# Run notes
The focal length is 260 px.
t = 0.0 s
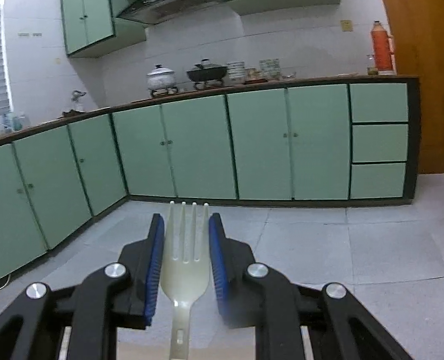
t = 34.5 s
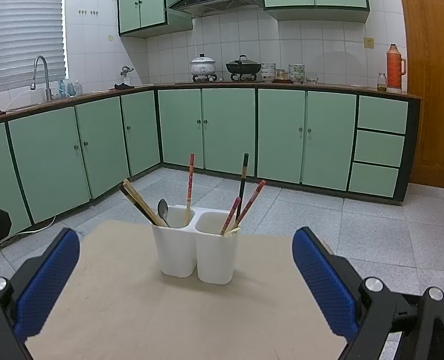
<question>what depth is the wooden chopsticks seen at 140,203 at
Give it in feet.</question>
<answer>approximately 1.3 feet</answer>
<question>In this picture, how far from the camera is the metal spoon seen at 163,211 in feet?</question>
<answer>approximately 1.5 feet</answer>
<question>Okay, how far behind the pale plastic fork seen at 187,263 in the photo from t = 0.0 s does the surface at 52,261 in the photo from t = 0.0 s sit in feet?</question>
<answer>approximately 3.7 feet</answer>
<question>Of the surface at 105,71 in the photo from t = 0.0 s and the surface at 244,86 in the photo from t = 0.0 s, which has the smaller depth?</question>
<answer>the surface at 244,86 in the photo from t = 0.0 s</answer>
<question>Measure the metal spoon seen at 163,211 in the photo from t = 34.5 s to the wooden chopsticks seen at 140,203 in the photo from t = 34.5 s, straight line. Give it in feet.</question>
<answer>approximately 0.3 feet</answer>
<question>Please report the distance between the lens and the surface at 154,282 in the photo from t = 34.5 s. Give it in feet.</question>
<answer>approximately 1.5 feet</answer>
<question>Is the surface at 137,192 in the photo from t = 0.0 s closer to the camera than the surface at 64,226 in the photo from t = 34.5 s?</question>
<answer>no</answer>
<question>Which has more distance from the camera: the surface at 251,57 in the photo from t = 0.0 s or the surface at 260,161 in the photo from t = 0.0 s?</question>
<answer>the surface at 251,57 in the photo from t = 0.0 s</answer>
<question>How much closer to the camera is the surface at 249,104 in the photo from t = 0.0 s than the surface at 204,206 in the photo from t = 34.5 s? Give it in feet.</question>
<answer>0.9 feet</answer>
